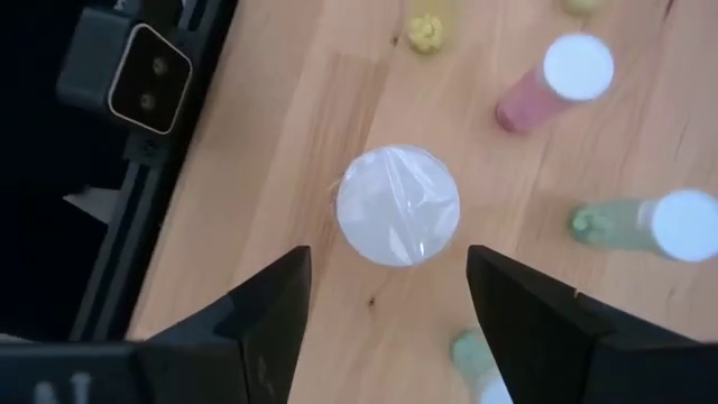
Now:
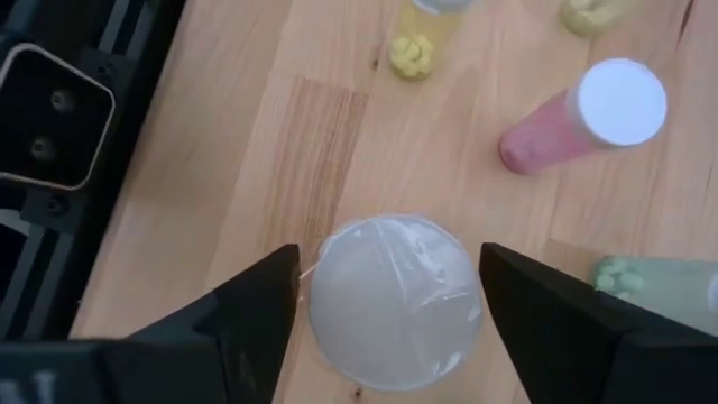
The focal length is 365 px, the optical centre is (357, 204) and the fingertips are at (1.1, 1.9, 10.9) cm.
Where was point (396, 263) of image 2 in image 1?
[399, 175]
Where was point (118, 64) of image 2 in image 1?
[192, 38]
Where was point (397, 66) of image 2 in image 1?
[413, 42]
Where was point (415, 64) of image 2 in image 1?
[428, 40]
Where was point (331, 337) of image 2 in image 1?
[353, 227]
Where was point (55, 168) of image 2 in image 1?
[152, 117]
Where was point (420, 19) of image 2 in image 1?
[428, 4]
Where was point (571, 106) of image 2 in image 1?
[540, 71]
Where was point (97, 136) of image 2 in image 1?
[179, 94]
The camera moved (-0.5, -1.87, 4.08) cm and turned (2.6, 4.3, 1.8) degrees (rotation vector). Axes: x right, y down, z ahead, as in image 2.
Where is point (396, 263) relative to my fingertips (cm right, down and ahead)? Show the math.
Same point in image 1: (399, 175)
Lens distortion: small
Without the rotation = (399, 175) rotated by (-2.6, -4.3, -1.8) degrees = (371, 191)
Shift in y = 191 - 263 = -72 px
Pixels from centre = 191 - 204 = -13 px
Depth = (focal length × move down - pixels from centre × move ahead) / shift = (365 × (-1.87) - (-13) × 4.08) / (-72) = (-682.55 - (-53.04)) / (-72) = -629.51 / (-72) = 8.7 cm
Right of the camera = (x - centre x) × depth / focal length = (396 - 357) × 8.7 / 365 = 0.9 cm
Down from the camera = (y - centre y) × depth / focal length = (263 - 204) × 8.7 / 365 = 1.4 cm
From the fingertips = (right, down, depth) - fingertips = (0.9, 1.4, 8.7) - (1.1, 1.9, 10.9) = (-0.2, -0.5, -2.2) cm
Is that point where the fingertips would close? maybe
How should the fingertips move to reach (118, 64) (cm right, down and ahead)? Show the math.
Same point in image 1: (192, 38)
Lens distortion: small
Without the rotation = (192, 38) rotated by (-2.6, -4.3, -1.8) degrees = (156, 57)
Shift in x = 156 - 118 = 38 px
Pixels from centre = 156 - 357 = -201 px
Depth = (focal length × move right - pixels from centre × move ahead) / shift = (365 × (-0.5) - (-201) × 4.08) / 38 = (-182.5 - (-820.08)) / 38 = 637.58 / 38 = 16.8 cm
Right of the camera ≈ -11.2 cm
Down from the camera ≈ -6.5 cm
From the fingertips = (right, down, depth) - fingertips = (-11.2, -6.5, 16.8) - (1.1, 1.9, 10.9) = (-12.3, -8.4, 5.9) cm
Is that point where the fingertips would close? no
